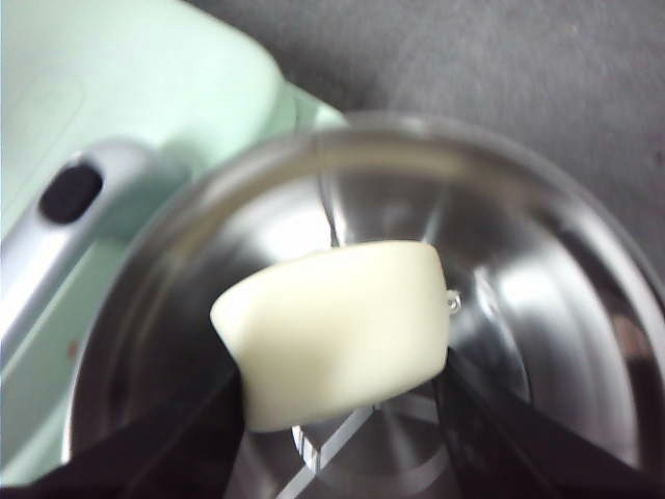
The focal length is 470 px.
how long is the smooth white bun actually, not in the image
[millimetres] Estimated 50 millimeters.
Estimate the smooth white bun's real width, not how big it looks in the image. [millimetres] Something like 35 millimeters.
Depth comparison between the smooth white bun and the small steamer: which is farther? The more distant is the small steamer.
